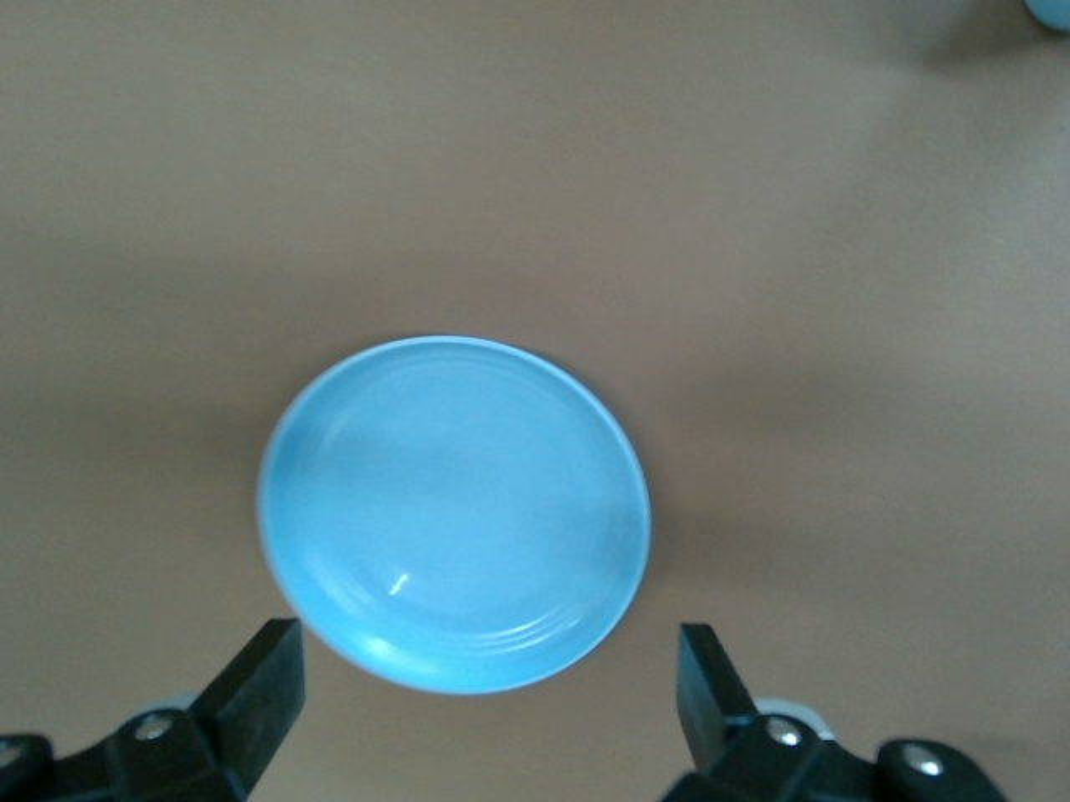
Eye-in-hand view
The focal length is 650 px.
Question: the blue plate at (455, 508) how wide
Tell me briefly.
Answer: Maybe 20.1 cm.

